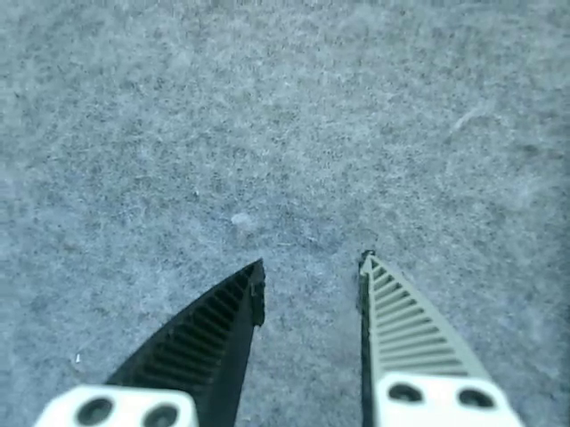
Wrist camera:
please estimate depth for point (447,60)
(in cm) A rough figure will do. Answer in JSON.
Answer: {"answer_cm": 14}
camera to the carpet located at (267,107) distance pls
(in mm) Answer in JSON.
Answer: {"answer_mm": 144}
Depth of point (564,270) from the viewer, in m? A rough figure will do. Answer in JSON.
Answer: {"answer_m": 0.13}
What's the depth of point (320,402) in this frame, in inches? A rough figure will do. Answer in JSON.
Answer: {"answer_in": 6}
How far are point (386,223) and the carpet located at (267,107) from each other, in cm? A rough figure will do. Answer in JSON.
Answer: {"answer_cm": 6}
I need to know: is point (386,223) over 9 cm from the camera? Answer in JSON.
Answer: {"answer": true}
